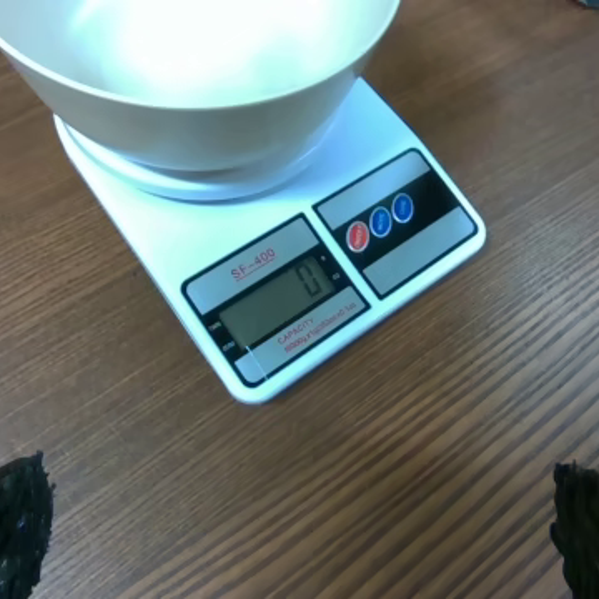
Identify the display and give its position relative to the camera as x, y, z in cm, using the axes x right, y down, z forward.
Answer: (-2.1, 0.3, 23.9)
